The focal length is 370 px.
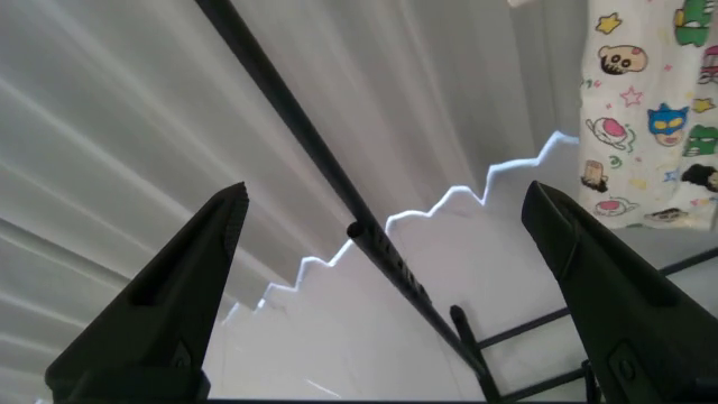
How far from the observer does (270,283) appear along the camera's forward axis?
1413mm

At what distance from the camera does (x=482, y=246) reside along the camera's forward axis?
3.775 ft

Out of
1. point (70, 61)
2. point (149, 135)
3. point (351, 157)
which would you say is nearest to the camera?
point (70, 61)

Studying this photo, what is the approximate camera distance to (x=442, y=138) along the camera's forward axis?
1.13 meters

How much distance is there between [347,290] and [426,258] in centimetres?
29.9

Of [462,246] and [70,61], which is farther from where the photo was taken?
[462,246]

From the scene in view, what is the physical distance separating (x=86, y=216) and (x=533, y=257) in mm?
1268

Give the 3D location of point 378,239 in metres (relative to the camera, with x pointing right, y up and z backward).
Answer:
(0.029, -0.045, -0.463)

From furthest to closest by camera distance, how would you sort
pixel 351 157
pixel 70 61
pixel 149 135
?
pixel 351 157
pixel 149 135
pixel 70 61

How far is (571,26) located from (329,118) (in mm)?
679

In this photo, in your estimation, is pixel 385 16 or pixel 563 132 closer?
pixel 385 16

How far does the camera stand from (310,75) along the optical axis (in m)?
0.91

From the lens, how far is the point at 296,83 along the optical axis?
92.0cm

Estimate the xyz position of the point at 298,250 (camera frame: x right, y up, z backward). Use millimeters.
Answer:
(-208, -170, -1333)

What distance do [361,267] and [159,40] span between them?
905mm

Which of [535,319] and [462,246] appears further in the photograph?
[462,246]

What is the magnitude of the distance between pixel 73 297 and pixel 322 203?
2.914 feet

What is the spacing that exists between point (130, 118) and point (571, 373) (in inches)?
47.97

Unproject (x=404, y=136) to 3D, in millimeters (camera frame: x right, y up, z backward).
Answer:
(147, 206, -1104)

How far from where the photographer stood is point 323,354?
46.45 inches

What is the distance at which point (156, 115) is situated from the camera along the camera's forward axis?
880 millimetres

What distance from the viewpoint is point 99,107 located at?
0.83 meters

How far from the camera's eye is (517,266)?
3.495ft
